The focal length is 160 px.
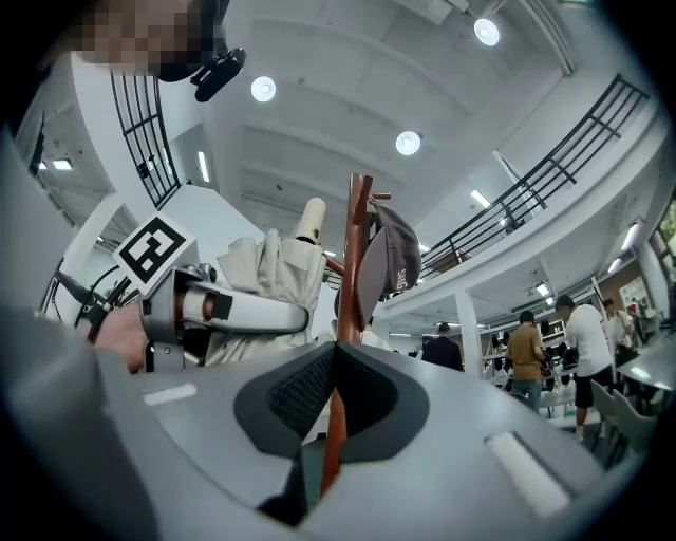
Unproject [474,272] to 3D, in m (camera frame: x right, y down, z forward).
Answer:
(2.310, 0.095, 2.234)

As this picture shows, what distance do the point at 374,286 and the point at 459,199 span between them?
17.206ft

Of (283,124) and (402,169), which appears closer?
(283,124)

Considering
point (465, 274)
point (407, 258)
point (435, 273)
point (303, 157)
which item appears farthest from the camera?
point (303, 157)

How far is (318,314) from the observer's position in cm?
237.9

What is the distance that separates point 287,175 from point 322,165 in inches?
44.81

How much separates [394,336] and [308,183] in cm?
592.8

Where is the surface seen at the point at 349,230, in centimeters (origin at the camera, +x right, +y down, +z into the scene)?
(1.9, -6.6, 29.1)

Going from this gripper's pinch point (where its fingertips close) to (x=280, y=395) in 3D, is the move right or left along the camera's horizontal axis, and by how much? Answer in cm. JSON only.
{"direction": "left", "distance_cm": 1.8}

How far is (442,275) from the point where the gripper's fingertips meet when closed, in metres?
3.376

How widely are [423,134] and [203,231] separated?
4.871 m

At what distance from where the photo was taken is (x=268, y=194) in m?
4.923

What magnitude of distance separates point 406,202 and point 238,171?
17.233 feet

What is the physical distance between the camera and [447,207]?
3.992 metres

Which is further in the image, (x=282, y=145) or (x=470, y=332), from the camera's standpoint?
(x=282, y=145)

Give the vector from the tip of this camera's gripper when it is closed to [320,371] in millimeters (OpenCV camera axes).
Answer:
(-4, 10, -21)

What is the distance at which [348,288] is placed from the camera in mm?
225

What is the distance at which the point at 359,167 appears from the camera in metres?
3.990

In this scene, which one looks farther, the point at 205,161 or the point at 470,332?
the point at 205,161

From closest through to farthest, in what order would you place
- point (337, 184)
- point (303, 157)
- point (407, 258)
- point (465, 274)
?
1. point (407, 258)
2. point (465, 274)
3. point (303, 157)
4. point (337, 184)

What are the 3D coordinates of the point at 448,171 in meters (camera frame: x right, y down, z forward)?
(2.876, -2.492, 3.346)

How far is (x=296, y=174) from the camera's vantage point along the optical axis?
4.307m

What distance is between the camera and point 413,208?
14.475 ft

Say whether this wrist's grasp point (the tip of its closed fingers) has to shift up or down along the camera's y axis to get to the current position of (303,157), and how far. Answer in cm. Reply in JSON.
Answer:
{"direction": "up", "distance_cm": 305.1}

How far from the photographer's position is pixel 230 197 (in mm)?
4493

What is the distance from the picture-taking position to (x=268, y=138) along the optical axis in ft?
11.106

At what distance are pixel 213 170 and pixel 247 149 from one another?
113.2 cm
